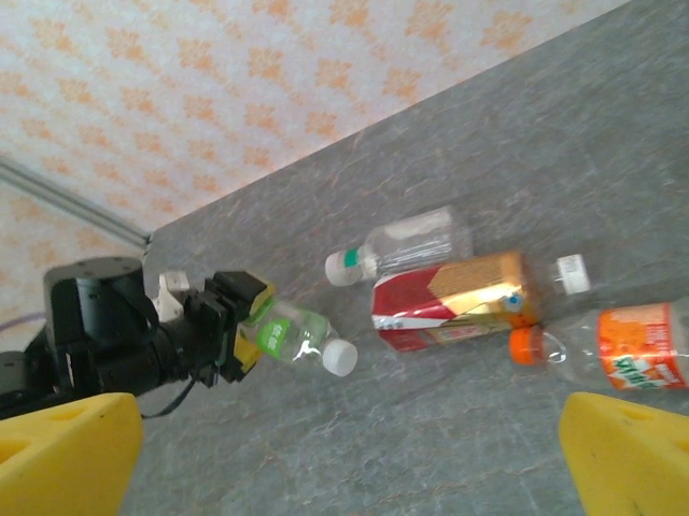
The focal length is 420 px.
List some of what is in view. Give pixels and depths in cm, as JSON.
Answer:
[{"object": "orange-labelled bottle", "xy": [624, 348], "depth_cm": 27.4}, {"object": "green cap", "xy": [351, 258], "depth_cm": 46.8}]

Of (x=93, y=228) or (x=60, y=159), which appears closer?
(x=60, y=159)

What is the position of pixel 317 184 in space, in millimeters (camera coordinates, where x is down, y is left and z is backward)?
(-109, 49, -652)

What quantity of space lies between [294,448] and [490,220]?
0.325 meters

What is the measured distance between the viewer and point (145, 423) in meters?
0.637

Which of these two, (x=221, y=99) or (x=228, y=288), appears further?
(x=221, y=99)

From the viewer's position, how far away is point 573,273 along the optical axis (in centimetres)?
32.2

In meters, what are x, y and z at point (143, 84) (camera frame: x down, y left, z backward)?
(-0.251, 0.303, -0.615)

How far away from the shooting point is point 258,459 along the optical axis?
48.1 cm

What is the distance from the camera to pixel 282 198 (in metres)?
0.690

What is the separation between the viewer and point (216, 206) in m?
0.812

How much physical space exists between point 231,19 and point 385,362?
0.453 m

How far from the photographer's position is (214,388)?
58.0cm

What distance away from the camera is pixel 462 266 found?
36.4 centimetres

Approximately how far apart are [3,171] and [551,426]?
96.6 cm

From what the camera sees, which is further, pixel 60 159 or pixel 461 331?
pixel 60 159

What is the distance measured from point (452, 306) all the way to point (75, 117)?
0.682 m

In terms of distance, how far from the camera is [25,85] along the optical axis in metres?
0.634
